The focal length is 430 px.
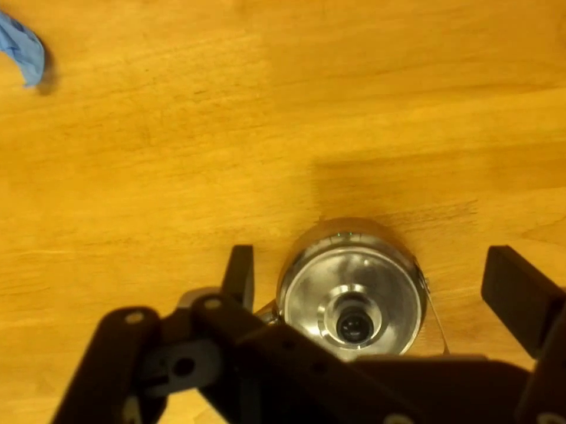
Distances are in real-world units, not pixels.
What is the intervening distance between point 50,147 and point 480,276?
0.389 meters

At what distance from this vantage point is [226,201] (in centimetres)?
37.6

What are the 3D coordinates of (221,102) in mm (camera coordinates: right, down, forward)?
(-51, -91, 359)

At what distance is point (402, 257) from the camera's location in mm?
283

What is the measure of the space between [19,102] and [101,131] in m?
0.076

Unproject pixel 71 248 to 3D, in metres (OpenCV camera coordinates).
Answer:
(-0.195, 0.034, 0.403)

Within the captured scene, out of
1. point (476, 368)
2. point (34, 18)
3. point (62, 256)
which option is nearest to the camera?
point (476, 368)

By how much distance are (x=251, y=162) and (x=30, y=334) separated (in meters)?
0.279

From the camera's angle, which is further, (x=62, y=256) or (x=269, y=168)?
(x=62, y=256)

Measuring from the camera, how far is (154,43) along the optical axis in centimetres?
35.7

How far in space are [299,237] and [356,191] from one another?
0.061 meters

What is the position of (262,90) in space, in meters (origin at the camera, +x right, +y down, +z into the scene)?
(-0.017, -0.099, 0.353)

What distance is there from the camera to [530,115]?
333 mm

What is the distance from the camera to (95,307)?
0.412 meters

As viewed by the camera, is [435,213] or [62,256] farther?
[62,256]

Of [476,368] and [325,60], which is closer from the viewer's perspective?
[476,368]

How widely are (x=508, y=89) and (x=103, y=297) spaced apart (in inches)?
15.44

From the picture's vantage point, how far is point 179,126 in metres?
0.367

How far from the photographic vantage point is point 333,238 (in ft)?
0.974

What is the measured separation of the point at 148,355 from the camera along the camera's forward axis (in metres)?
0.100

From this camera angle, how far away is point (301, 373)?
3.26 inches

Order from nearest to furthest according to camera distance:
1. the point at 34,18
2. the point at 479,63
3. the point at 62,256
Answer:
the point at 479,63 < the point at 34,18 < the point at 62,256

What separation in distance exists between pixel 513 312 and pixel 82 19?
0.378 meters
